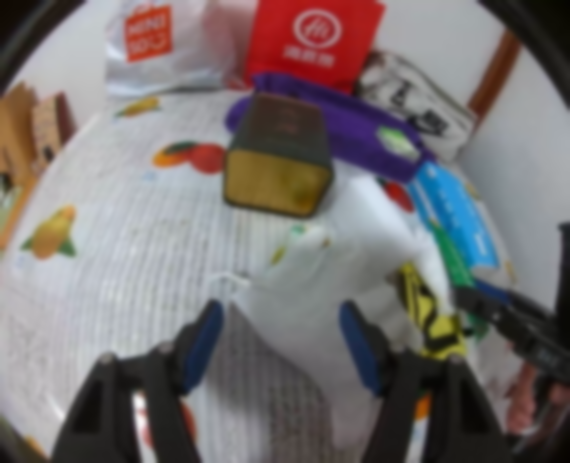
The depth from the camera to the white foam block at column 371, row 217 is 15.6 centimeters.
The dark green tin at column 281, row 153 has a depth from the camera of 13.9 centimeters.
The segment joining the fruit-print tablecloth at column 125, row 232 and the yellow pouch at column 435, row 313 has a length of 26.7 centimeters.
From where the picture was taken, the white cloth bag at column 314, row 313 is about 13.3 centimeters away.
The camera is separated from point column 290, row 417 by 10.9 centimeters.
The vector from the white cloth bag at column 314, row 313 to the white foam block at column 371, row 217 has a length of 8.3 centimeters.
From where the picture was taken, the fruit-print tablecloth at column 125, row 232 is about 14.6 centimeters away.
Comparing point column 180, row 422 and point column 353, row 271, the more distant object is point column 353, row 271.
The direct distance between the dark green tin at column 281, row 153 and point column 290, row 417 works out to 17.5 centimeters.
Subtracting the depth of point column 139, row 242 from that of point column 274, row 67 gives 16.8 centimeters.
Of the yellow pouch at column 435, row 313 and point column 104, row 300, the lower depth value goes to point column 104, row 300.
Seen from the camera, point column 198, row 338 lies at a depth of 8.1 centimeters.
